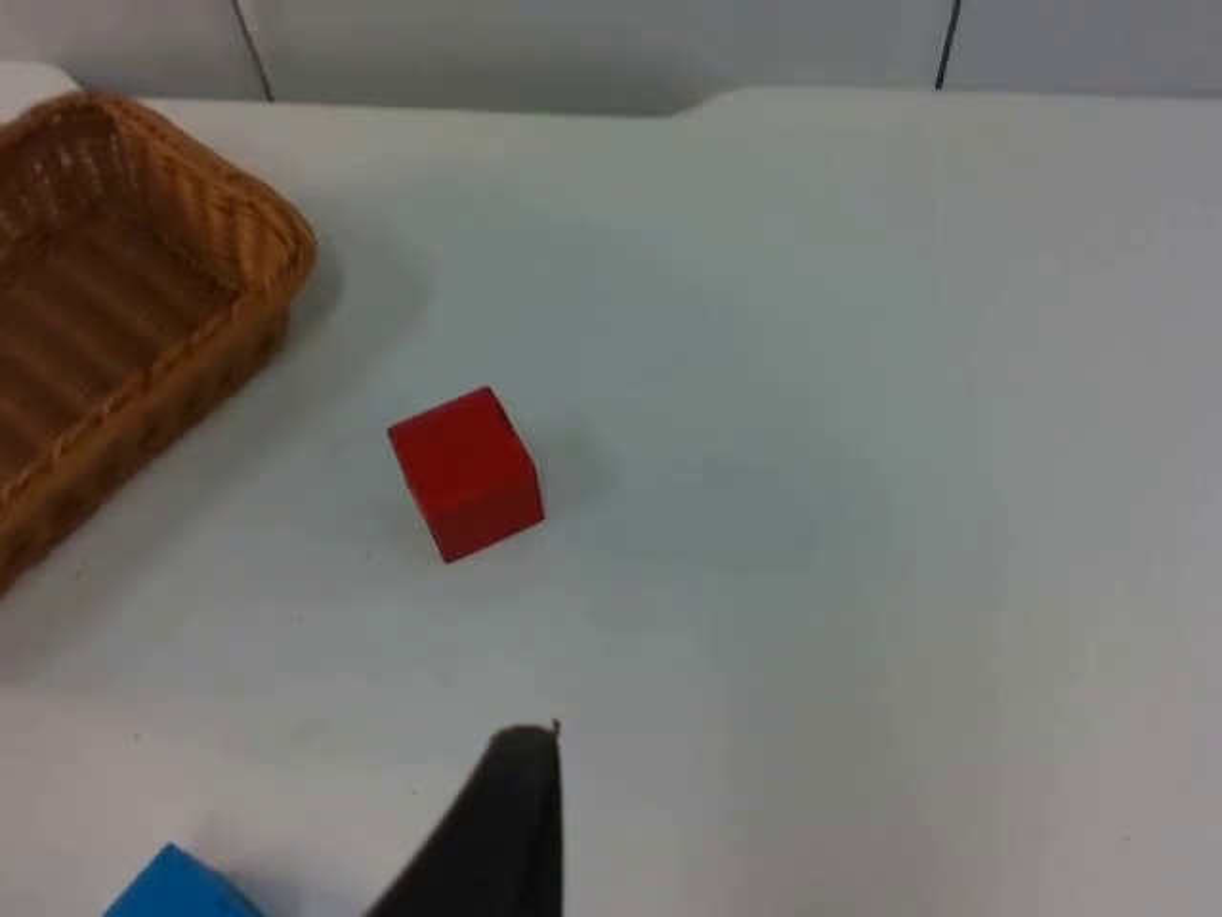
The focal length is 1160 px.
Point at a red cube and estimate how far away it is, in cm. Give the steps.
Pixel: (468, 472)
Endpoints: (440, 406), (500, 540)
Size in the image = √((500 - 440)² + (540 - 406)²) = 147 px
True size ≈ 6.5 cm
Depth = focal length · true size / size in the image = 1160 · 6.5 / 147 = 51.3 cm
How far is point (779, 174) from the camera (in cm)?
62.9
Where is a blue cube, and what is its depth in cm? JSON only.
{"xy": [178, 885], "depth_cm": 40.4}
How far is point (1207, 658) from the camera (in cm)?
47.5
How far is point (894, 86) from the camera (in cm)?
66.4
